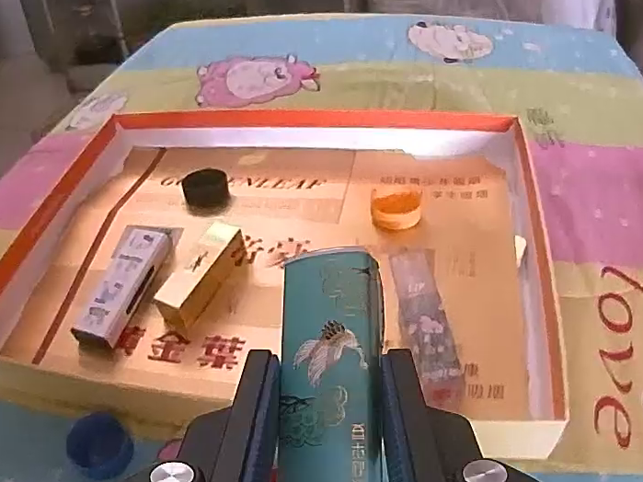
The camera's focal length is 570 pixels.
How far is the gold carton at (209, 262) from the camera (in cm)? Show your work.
True size ≈ 6.5 cm
Edge pixels: (165, 323), (236, 226)
Size in pixels = sqrt((236 - 165)^2 + (323 - 226)^2) = 120 px
Distance = focal length * true size / size in pixels = 570 * 6.5 / 120 = 30.9 cm
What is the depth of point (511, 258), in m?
0.301
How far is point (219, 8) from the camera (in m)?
1.870
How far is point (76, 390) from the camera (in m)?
0.234
